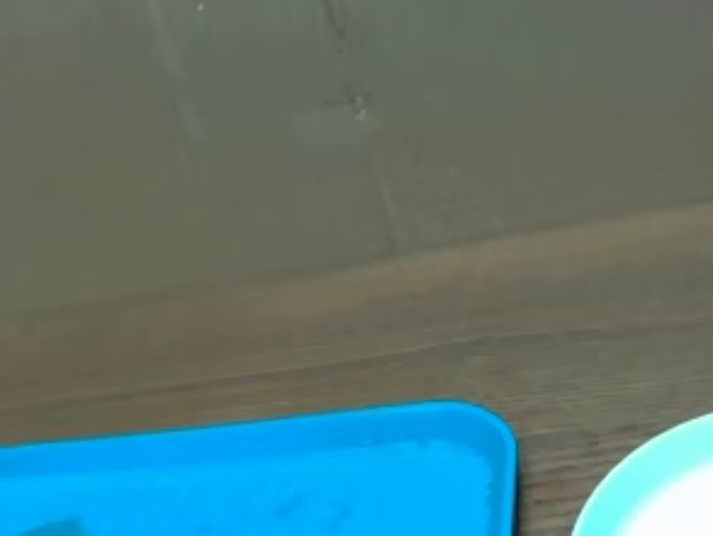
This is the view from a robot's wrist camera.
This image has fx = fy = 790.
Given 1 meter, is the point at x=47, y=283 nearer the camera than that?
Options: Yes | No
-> Yes
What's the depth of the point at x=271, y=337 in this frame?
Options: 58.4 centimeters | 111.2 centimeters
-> 58.4 centimeters
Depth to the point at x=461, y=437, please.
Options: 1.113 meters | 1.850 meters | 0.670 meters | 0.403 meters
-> 0.403 meters
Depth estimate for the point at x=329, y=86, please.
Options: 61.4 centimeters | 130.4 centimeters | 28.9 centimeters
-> 61.4 centimeters
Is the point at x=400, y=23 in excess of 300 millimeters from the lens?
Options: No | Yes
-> Yes
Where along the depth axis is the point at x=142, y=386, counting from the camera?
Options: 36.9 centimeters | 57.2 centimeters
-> 57.2 centimeters
